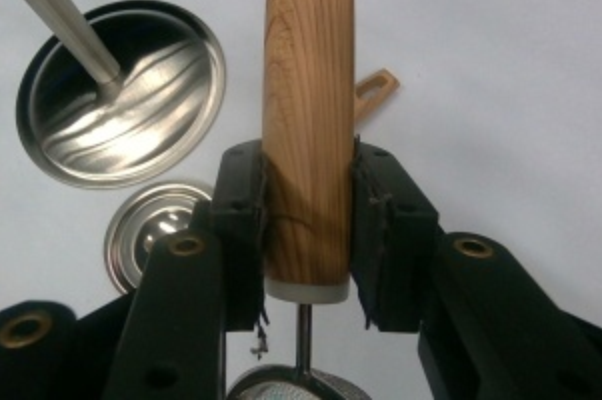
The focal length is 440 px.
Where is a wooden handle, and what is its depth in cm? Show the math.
Pixel: (307, 117)
Opposite edges: (265, 112), (353, 112)
Span in the image = 353 - 265 = 88 px
True span ≈ 2.0 cm
Distance = focal length · true span / span in the image = 440 · 2.0 / 88 = 10.0 cm
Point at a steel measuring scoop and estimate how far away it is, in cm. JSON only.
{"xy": [123, 93], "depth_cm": 29.2}
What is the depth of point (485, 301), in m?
0.059
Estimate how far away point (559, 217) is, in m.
0.235
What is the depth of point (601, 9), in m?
0.278
